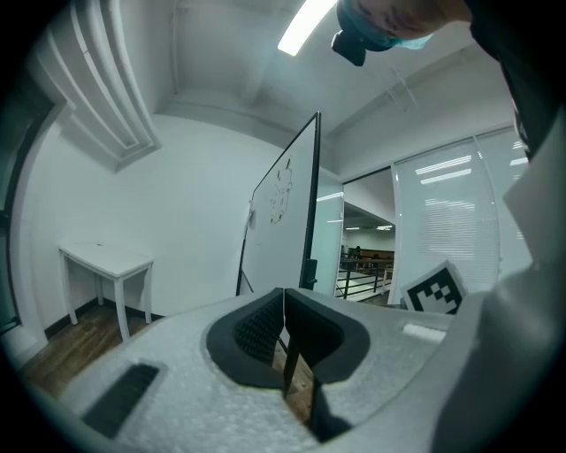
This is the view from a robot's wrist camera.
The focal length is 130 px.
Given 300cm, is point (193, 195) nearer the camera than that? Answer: yes
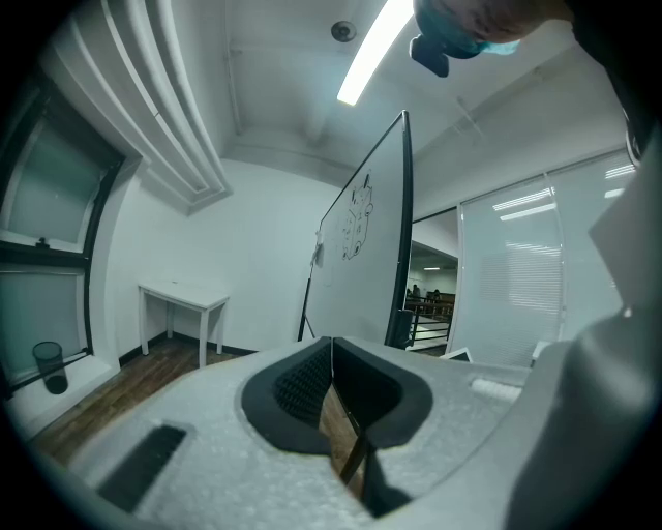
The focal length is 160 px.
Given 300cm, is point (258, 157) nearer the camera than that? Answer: yes
